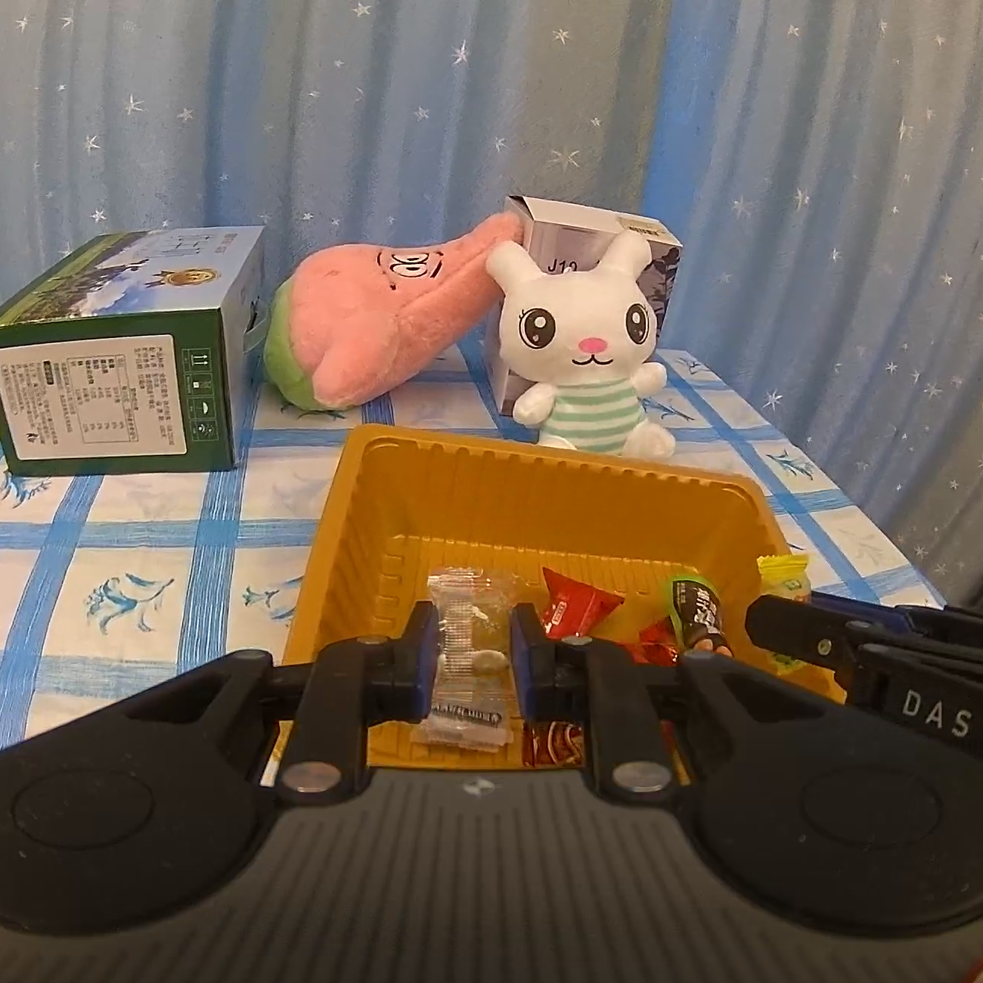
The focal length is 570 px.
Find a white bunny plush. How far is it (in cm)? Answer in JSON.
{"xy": [578, 333], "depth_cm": 38.8}
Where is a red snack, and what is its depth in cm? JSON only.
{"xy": [578, 606], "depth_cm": 29.6}
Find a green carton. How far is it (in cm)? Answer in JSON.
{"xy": [112, 367], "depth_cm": 32.0}
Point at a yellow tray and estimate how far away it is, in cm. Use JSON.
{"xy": [414, 503], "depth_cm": 35.2}
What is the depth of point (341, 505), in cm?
28.3
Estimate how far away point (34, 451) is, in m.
0.332
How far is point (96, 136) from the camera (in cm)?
50.4
